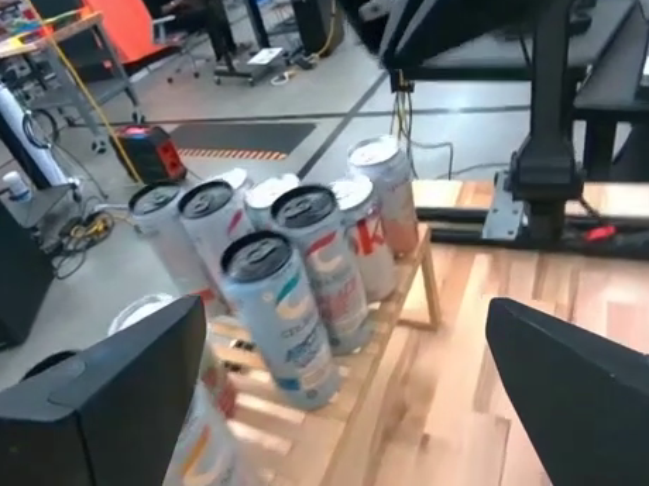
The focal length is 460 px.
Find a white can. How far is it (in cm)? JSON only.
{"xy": [378, 161], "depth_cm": 44.0}
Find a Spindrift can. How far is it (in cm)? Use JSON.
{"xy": [353, 190], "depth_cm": 41.0}
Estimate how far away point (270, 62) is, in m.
4.216
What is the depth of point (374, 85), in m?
3.469
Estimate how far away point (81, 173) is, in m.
3.493
